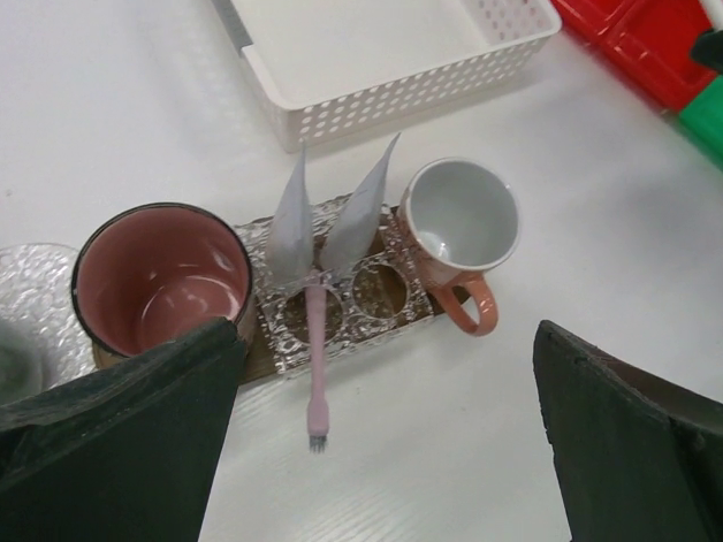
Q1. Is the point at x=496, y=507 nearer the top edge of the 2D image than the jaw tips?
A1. No.

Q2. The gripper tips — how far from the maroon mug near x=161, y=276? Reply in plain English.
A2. My estimate: 24 centimetres.

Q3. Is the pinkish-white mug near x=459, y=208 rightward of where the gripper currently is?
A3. yes

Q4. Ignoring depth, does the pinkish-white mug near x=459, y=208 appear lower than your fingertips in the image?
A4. No.

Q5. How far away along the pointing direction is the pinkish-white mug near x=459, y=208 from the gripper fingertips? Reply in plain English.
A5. About 20 centimetres along the axis.

